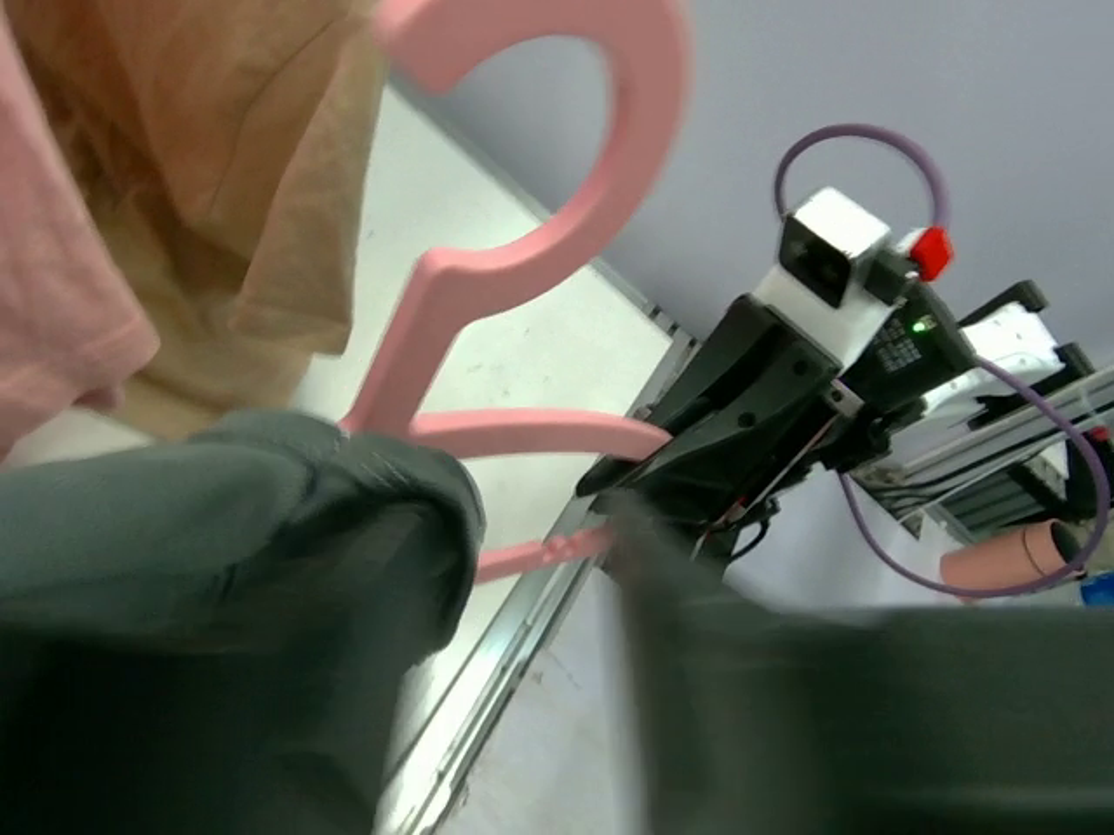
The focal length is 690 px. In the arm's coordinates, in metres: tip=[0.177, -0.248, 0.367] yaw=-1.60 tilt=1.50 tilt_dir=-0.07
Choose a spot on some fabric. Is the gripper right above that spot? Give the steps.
Fabric: pixel (214, 120)
Where the gripper would land: (239, 744)
Error right in the image ≈ -0.116 m
Error up in the image ≈ 0.281 m
Image right, in the arm's axes = (cos(yaw), sin(yaw)) = (cos(-1.60), sin(-1.60)) = (-0.029, -1.000)
Image up, in the arm's axes = (-sin(yaw), cos(yaw)) = (1.000, -0.029)
Move = error right × image right + error up × image up = -0.116 × (-0.029, -1.000) + 0.281 × (1.000, -0.029) = (0.284, 0.108) m
Goal = tip + move = (0.177, -0.248) + (0.284, 0.108) = (0.461, -0.140) m
Distance to move = √(0.284² + 0.108²) = 0.304 m
Lined up (within 0.02 m)? 0.304 ≥ 0.02, so no
